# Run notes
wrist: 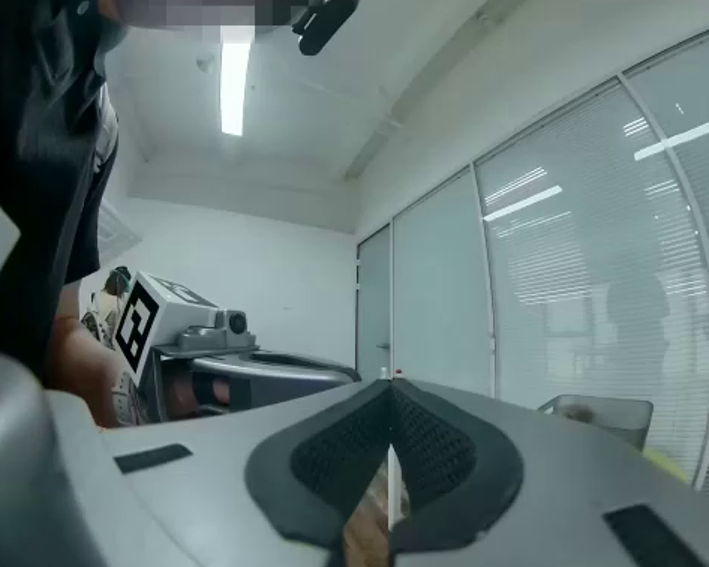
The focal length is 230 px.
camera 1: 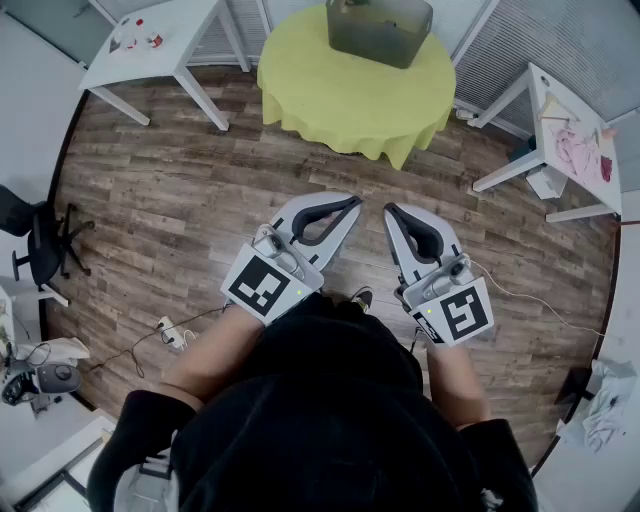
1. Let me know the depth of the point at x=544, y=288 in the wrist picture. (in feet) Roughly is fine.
3 feet
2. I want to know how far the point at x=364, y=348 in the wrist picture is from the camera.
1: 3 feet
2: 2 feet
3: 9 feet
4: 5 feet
3: 9 feet
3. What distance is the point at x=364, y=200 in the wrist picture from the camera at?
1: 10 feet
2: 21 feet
1: 10 feet
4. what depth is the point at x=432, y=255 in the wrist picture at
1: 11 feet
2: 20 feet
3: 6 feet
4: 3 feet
3: 6 feet
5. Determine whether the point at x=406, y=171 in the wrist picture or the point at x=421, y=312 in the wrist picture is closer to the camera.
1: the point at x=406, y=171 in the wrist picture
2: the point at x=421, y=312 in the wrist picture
2: the point at x=421, y=312 in the wrist picture
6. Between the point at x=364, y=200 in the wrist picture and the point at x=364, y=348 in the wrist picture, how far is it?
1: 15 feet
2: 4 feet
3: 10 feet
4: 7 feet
4: 7 feet
